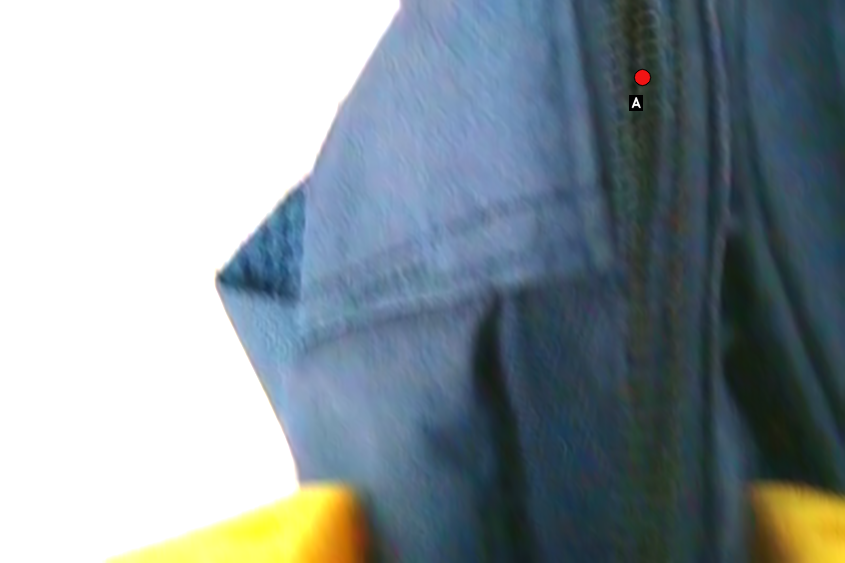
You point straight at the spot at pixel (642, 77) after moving 1cm right and 5cm up.
